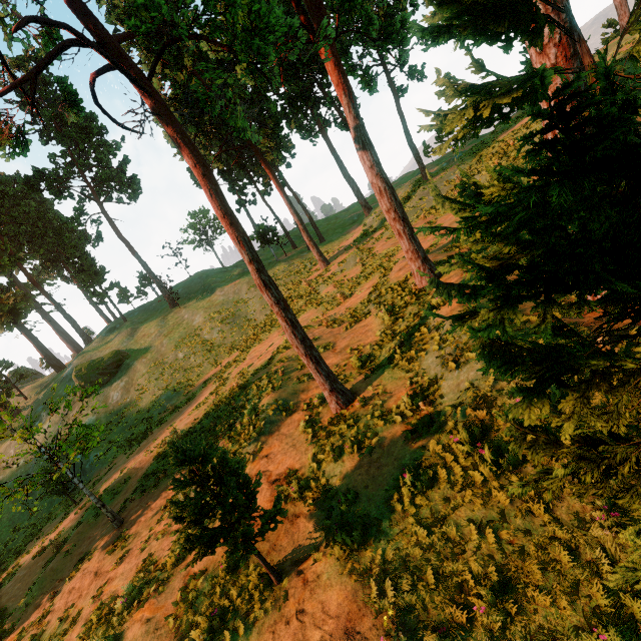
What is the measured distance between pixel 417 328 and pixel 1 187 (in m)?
65.1

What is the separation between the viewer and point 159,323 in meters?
43.1

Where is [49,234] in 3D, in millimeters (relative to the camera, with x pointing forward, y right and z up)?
(51531, -43560, 13769)

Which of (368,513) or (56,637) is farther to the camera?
(56,637)

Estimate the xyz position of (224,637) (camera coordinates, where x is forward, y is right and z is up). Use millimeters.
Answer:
(6180, -1844, -6112)

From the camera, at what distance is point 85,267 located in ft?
161

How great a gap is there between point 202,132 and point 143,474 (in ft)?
91.2

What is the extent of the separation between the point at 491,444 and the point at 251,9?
30.9 feet

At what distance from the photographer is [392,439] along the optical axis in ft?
25.2

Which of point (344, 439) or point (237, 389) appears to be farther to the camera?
point (237, 389)

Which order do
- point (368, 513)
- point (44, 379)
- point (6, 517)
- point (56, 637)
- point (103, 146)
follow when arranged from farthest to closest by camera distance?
point (44, 379), point (103, 146), point (6, 517), point (56, 637), point (368, 513)

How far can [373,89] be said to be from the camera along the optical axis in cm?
1566

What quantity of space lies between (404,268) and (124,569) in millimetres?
17534

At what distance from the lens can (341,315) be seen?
1912 centimetres

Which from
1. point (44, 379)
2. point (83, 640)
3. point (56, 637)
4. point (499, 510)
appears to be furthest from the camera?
point (44, 379)

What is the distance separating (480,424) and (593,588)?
8.77 feet

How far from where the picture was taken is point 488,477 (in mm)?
5371

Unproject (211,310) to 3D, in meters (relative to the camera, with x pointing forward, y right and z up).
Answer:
(38.59, -13.09, 1.15)

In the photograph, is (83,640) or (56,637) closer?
(83,640)

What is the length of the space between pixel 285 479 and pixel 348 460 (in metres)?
2.36

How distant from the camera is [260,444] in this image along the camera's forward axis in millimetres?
11688

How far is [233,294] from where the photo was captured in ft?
131

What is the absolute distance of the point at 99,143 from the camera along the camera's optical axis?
43938 mm
